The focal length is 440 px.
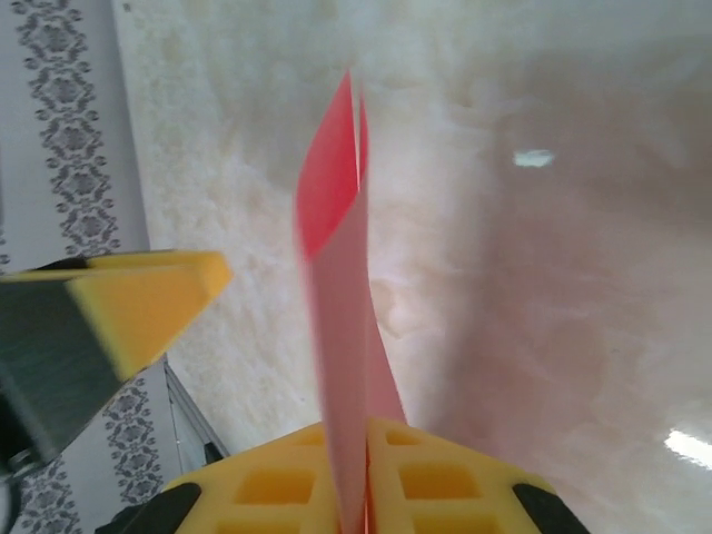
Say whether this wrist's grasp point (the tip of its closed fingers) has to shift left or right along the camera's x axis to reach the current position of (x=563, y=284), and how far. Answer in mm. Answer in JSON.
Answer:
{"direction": "right", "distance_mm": 66}

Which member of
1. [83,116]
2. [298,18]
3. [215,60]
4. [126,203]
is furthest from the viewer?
[126,203]

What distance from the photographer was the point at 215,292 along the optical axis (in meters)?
0.190

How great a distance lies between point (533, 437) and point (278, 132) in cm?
21.4

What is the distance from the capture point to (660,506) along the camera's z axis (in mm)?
128

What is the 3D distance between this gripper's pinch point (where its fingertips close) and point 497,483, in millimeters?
37

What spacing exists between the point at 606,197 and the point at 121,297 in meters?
0.151

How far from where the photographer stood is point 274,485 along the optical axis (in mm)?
71

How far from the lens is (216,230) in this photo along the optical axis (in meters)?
0.388

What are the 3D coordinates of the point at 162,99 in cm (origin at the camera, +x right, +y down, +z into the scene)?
(-19.8, -17.6, 44.4)

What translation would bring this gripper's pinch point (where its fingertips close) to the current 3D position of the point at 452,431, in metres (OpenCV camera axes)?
(0.042, 0.035, 0.100)

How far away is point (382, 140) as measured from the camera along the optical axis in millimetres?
196

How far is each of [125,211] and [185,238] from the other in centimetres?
20.0

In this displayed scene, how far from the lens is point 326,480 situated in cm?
6.5

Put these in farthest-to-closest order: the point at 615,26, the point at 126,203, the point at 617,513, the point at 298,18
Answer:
the point at 126,203 > the point at 298,18 > the point at 617,513 > the point at 615,26

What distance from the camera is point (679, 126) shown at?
0.109 m

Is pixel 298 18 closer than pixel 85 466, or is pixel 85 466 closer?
pixel 298 18

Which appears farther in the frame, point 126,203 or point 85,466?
point 85,466

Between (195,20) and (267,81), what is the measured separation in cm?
13.0

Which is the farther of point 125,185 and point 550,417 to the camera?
point 125,185

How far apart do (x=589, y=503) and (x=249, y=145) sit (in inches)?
10.84

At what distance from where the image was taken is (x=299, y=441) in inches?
3.05

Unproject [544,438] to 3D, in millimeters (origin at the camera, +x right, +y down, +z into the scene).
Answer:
(68, 60, 156)

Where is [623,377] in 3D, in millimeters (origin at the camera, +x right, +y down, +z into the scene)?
(80, 32, 130)

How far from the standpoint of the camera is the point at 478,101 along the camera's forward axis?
153 millimetres

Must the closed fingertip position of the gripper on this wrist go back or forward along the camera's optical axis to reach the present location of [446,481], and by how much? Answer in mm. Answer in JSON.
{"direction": "back", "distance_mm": 23}

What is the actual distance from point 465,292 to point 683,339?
73 millimetres
